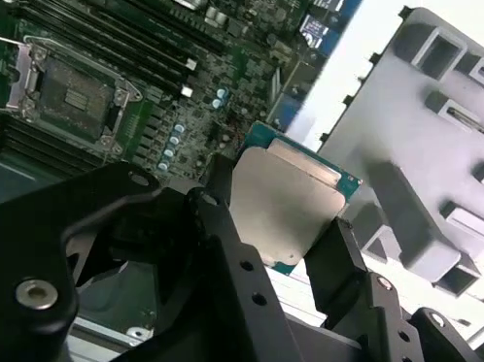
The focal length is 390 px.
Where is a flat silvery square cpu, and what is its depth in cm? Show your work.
Location: (282, 201)
Edges: (232, 174), (325, 229)
Size in pixels = sqrt((325 - 232)**2 + (229 - 174)**2) = 108 px
True size ~ 4.1 cm
Depth = focal length * true size / size in pixels = 390 * 4.1 / 108 = 14.8 cm
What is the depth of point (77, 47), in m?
0.314
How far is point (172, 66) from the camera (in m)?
0.317
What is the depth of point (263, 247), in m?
0.153
